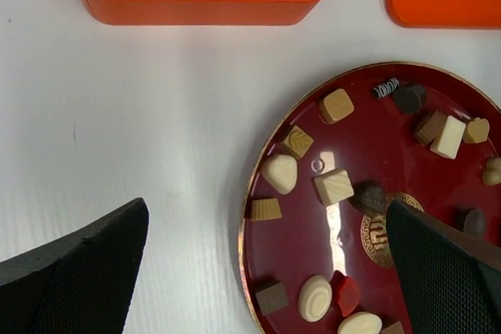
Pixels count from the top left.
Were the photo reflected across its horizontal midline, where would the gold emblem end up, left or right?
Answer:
right
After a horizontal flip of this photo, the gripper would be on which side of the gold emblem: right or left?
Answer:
right
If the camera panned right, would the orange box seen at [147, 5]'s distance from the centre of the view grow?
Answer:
yes
